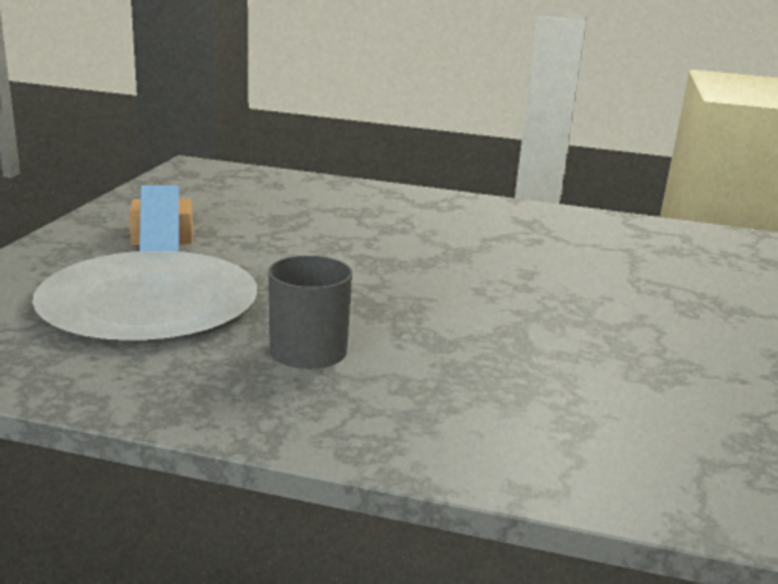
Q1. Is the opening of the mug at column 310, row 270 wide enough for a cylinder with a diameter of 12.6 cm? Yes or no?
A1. no

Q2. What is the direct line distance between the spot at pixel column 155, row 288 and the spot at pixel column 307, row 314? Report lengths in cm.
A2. 28.1

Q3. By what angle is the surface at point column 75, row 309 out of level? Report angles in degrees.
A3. 14

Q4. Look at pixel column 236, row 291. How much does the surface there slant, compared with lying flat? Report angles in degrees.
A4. 8

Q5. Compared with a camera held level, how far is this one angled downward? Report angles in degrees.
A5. 24

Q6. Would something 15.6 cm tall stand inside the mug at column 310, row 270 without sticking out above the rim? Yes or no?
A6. no

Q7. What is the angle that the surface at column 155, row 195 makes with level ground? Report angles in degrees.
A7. 43

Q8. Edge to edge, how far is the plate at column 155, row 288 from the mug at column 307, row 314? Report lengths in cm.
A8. 5.6

